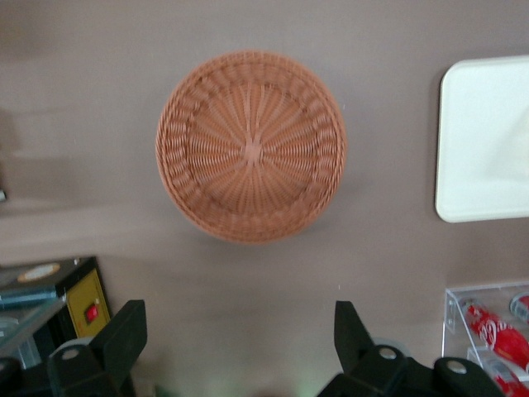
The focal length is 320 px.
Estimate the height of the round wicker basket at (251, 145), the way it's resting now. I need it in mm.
approximately 53 millimeters
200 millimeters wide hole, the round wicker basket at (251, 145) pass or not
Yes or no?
no
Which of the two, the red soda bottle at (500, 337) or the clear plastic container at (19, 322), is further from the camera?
the red soda bottle
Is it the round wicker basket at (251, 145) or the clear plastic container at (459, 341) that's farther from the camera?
the clear plastic container
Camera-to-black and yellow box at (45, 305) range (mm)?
approximately 468 millimeters
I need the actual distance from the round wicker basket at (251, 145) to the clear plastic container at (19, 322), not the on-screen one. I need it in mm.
approximately 415 millimeters
